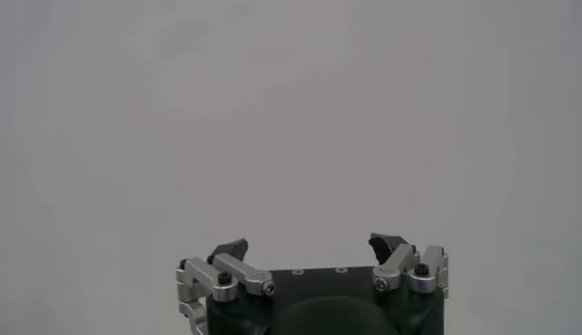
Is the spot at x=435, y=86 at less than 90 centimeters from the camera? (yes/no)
yes
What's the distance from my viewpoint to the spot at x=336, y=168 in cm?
It's about 46.0 centimeters away.
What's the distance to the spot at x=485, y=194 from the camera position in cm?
About 39.3 centimeters.
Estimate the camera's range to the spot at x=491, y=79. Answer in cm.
Approximately 38.3 centimeters.
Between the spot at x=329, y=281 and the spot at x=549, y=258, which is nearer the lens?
The spot at x=329, y=281.
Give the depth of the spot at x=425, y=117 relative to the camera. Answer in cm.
41.2 centimeters, roughly.
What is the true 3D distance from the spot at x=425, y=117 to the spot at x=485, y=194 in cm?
That's roughly 12.8 centimeters.
